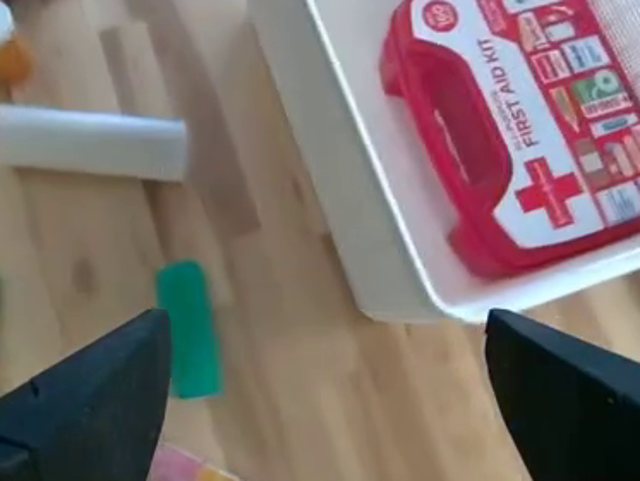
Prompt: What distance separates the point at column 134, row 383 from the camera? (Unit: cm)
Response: 8.4 cm

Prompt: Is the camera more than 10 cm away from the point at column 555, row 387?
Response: no

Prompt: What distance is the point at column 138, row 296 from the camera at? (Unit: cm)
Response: 46.0 cm

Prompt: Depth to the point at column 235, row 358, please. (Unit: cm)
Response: 45.8 cm

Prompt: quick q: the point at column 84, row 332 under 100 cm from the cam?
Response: yes

